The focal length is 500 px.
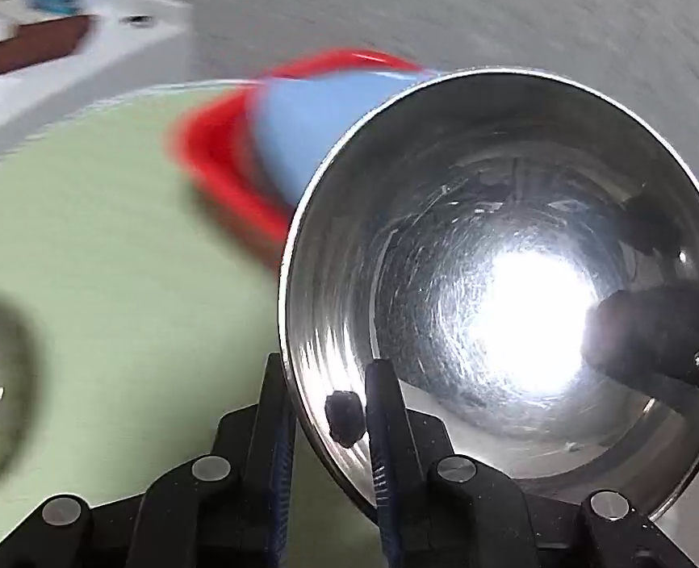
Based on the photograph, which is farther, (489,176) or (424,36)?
(424,36)

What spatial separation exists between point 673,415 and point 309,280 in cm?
12.7

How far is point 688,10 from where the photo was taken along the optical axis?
0.465 meters

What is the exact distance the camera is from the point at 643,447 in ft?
0.457

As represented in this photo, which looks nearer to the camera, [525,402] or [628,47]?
[525,402]

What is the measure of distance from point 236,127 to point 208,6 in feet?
1.933

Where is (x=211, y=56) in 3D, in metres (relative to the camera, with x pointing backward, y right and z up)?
(-0.895, -0.275, 0.452)

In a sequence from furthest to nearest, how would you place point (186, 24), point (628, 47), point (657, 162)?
point (186, 24) > point (628, 47) > point (657, 162)

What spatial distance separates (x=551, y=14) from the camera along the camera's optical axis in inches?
22.54

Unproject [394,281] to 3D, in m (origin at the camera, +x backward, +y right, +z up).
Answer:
(-0.153, 0.014, 0.001)

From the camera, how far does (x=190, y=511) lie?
0.069 m

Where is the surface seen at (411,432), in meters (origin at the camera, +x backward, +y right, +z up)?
(-0.095, 0.012, -0.029)

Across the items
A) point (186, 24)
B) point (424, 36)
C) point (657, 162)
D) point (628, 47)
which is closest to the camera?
point (657, 162)

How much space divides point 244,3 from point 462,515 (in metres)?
0.907

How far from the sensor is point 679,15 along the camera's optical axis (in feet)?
1.567

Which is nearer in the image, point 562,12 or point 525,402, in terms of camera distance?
point 525,402

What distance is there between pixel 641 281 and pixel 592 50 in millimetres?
582

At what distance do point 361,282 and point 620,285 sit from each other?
0.092 meters

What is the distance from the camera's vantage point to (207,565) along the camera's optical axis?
69 mm

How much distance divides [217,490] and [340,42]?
80.6cm

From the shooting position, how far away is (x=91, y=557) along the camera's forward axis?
0.063 meters

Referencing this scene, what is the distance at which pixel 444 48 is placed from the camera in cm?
68.5

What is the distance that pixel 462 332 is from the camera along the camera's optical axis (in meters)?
0.159
